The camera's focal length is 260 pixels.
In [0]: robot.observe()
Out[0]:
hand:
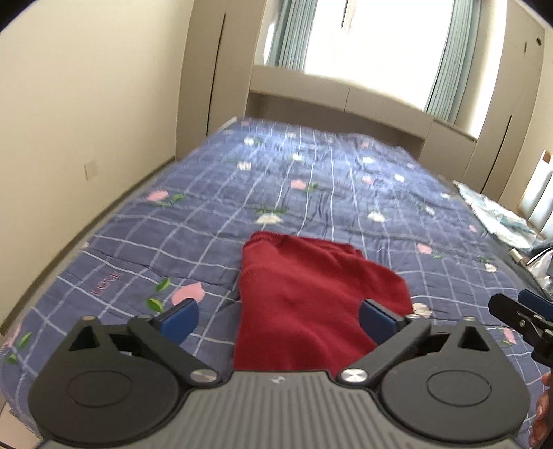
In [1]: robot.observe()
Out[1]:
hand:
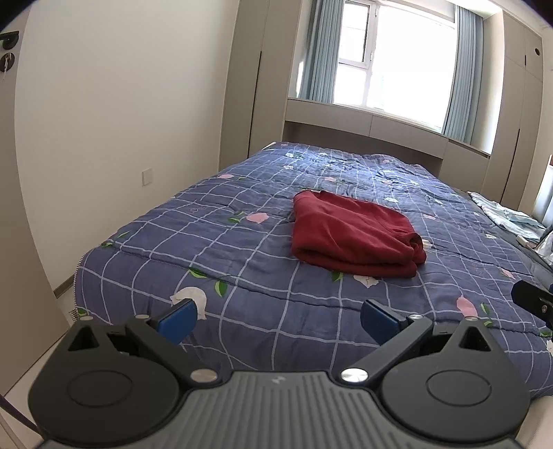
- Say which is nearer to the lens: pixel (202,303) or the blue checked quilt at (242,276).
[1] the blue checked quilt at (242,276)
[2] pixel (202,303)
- 2
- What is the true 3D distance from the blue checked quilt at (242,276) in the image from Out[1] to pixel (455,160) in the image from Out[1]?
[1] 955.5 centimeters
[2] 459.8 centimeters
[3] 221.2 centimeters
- 3
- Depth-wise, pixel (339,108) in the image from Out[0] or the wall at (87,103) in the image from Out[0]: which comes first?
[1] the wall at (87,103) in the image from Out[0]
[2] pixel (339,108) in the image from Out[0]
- 1
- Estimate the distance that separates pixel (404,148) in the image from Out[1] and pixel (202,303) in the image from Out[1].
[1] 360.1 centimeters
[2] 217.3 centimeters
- 2
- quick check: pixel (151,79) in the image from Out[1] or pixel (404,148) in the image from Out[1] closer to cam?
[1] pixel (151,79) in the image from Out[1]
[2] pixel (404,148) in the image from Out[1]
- 1
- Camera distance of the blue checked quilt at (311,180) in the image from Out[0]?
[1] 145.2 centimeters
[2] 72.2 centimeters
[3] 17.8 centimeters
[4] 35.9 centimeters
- 2
